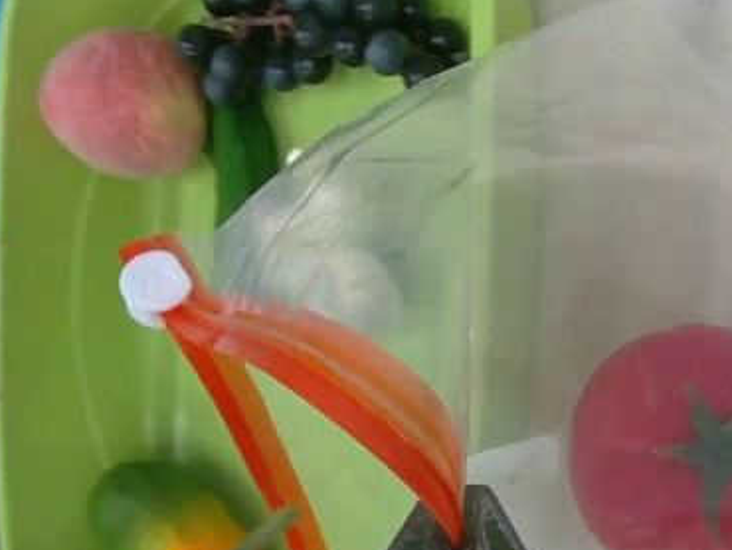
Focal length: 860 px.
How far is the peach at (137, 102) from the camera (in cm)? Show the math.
Actual size ~ 7.4 cm
Endpoints: (40, 102), (202, 102)
Size in pixels = 202 - 40 = 162 px
Distance = focal length * actual size / size in pixels = 860 * 7.4 / 162 = 39.3 cm
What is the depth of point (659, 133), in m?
0.324
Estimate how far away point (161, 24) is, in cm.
43.6
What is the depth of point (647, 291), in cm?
32.5
